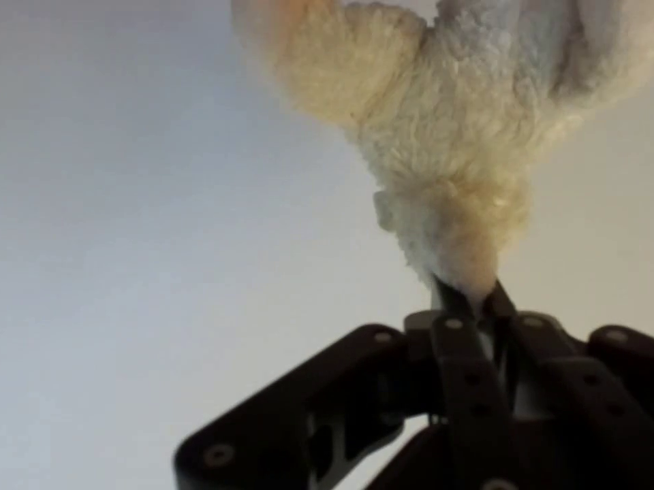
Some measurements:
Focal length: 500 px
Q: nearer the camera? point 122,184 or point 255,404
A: point 255,404
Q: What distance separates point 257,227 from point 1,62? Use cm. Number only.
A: 24.7
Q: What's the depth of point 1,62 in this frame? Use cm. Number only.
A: 43.6
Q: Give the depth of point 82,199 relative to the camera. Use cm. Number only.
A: 45.1
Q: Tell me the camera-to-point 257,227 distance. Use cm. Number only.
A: 44.0
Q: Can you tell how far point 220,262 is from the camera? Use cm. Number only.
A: 45.0
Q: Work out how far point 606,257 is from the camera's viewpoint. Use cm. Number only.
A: 41.1
